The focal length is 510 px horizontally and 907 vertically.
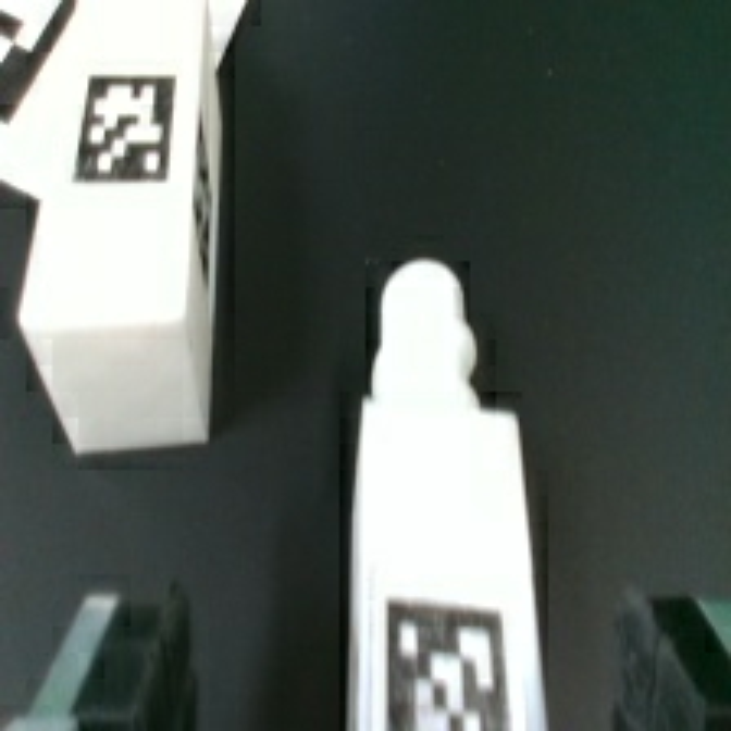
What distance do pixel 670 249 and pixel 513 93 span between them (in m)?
0.057

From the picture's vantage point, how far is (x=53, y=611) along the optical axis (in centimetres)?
10.6

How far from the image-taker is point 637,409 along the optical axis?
0.454ft

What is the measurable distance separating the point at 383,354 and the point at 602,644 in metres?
0.061

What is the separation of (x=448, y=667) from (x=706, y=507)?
0.087m

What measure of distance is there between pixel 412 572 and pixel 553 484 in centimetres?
5.6

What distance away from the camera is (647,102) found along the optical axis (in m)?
0.182

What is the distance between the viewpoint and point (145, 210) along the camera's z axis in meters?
0.107

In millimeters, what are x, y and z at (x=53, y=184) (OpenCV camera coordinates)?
(-65, -20, 107)

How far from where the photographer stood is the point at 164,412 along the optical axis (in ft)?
0.380

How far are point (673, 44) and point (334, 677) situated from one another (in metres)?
0.182

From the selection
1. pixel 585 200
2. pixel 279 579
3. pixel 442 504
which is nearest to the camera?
pixel 442 504

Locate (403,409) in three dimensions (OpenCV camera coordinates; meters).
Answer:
(0.006, 0.005, 0.099)

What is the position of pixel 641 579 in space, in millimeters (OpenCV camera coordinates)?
(64, 29, 122)

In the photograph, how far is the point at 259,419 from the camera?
4.94 inches

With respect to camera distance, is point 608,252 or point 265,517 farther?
point 608,252

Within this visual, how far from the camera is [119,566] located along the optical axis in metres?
0.110

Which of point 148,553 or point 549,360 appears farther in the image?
point 549,360

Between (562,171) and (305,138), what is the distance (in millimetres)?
82

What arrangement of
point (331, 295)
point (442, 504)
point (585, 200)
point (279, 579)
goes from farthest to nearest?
1. point (585, 200)
2. point (331, 295)
3. point (279, 579)
4. point (442, 504)

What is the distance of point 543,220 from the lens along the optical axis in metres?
0.158

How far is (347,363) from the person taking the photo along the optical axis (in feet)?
0.438

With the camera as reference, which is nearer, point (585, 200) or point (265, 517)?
point (265, 517)
